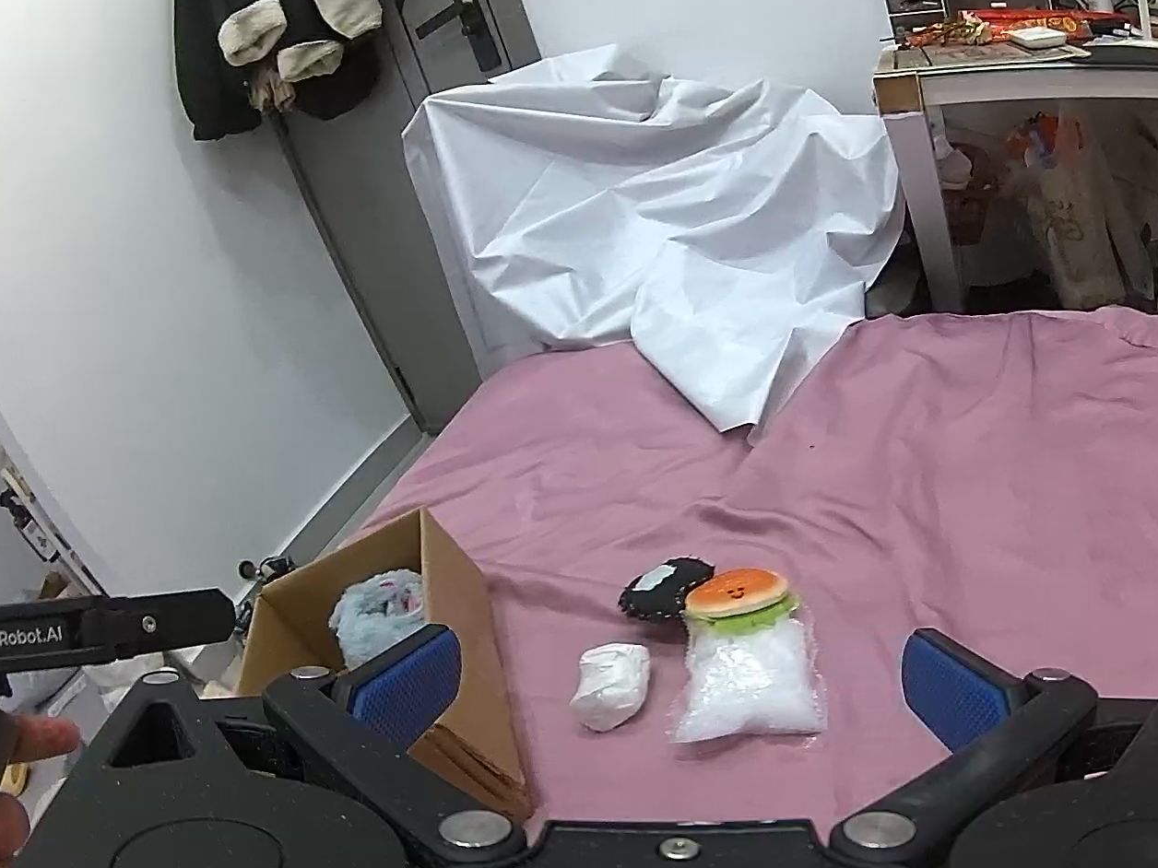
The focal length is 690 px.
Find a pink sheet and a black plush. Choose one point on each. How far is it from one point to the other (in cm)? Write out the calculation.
Pink sheet: at (1036, 487), depth ~ 39.5 cm
Black plush: at (652, 604), depth ~ 38.9 cm
Gap in the image plane ~ 25.1 cm
Depth gap = 39.5 - 38.9 = 0.6 cm
Distance = sqrt(gap in the image plane**2 + depth gap**2) = sqrt(25.1**2 + 0.6**2) = 25.1 cm
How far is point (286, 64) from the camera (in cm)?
94.2
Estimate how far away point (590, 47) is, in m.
1.00
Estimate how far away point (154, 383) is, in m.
1.12
